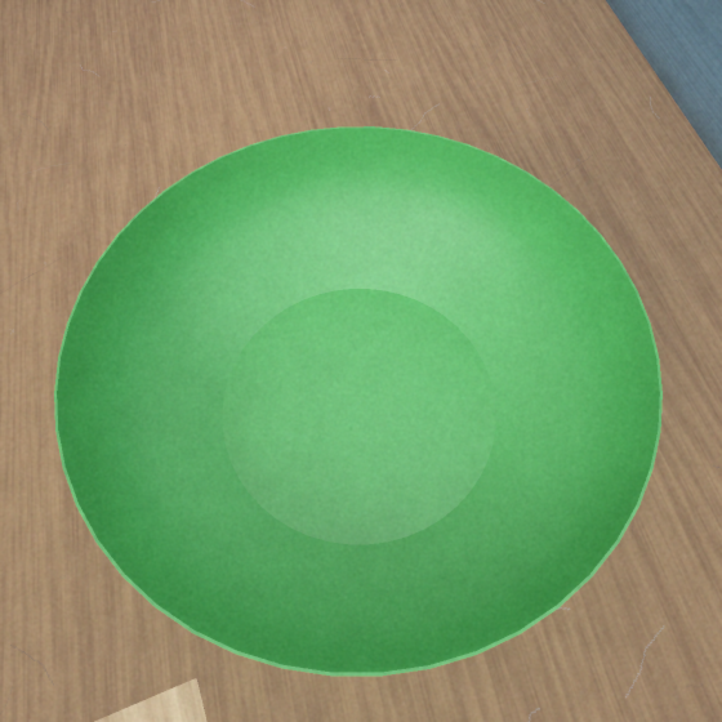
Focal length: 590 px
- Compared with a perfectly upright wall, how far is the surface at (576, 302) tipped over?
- 31 degrees
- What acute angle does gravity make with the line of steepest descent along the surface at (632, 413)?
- 15 degrees
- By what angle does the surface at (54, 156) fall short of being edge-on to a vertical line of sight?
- 90 degrees
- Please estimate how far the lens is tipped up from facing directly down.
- 26 degrees
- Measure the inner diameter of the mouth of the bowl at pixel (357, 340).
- 24.8 cm
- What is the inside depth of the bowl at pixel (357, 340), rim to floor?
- 7.1 cm
